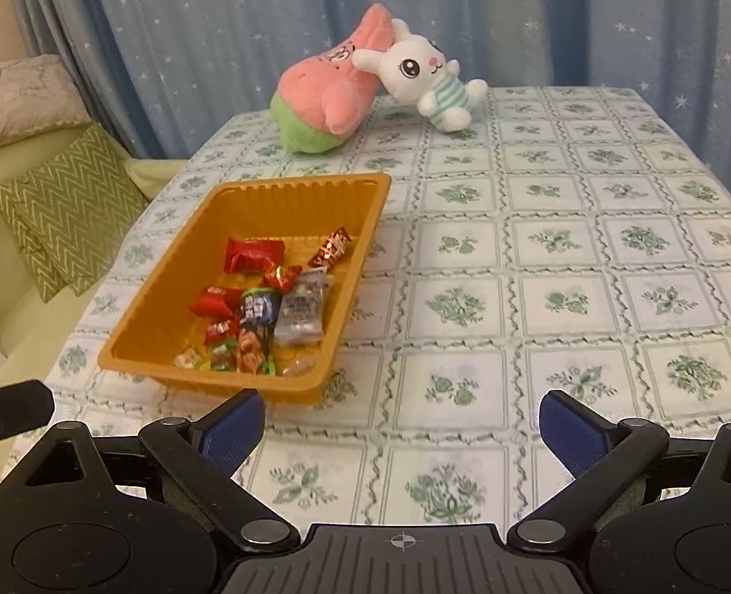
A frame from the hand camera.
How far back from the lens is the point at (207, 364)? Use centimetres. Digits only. 40.5
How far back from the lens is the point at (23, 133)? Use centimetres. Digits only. 103.4
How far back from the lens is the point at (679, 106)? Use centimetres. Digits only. 72.8
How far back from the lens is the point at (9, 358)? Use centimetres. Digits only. 96.9
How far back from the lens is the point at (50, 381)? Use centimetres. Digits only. 42.7
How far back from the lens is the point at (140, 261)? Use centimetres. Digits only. 55.0
